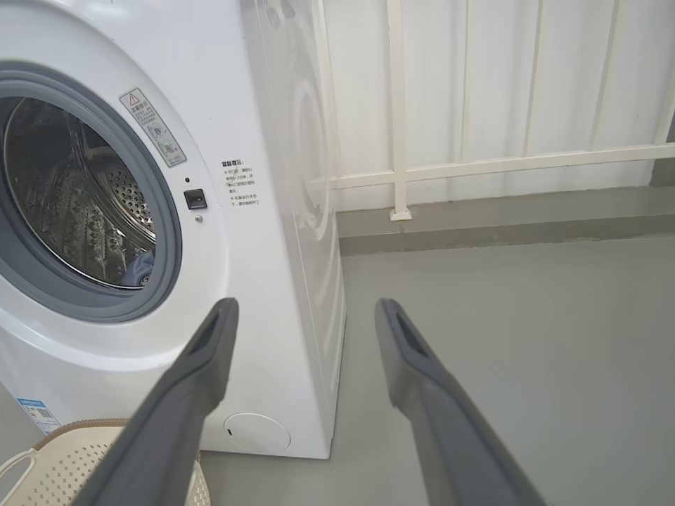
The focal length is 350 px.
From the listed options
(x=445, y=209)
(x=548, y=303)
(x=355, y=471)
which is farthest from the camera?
(x=445, y=209)

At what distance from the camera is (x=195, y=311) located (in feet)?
1.390

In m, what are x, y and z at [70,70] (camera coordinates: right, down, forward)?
(-0.251, -0.173, 0.293)

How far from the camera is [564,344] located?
71.8 cm

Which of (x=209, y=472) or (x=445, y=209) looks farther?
(x=445, y=209)

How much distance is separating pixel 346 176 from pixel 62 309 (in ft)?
2.819

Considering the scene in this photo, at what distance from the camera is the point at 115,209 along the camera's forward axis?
654 millimetres

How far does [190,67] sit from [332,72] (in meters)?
0.788

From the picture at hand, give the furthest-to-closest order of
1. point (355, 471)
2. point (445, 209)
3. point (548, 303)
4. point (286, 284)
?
point (445, 209)
point (548, 303)
point (355, 471)
point (286, 284)

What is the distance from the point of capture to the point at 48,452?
0.459m

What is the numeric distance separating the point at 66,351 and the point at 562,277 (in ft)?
3.488

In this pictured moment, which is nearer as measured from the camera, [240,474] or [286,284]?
[286,284]

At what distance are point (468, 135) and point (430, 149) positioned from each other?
108mm

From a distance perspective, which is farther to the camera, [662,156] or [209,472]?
[662,156]

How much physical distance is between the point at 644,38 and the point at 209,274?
1186 millimetres

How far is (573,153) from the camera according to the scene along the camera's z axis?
1.047 meters

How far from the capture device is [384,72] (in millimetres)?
972

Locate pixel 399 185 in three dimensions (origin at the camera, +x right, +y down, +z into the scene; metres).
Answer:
(0.190, -0.210, 1.116)

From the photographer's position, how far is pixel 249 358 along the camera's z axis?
1.404 feet

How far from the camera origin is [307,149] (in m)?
0.452

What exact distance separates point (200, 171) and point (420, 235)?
880mm

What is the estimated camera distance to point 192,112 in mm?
293

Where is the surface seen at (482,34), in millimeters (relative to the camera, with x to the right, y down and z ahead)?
(373, -566, 932)
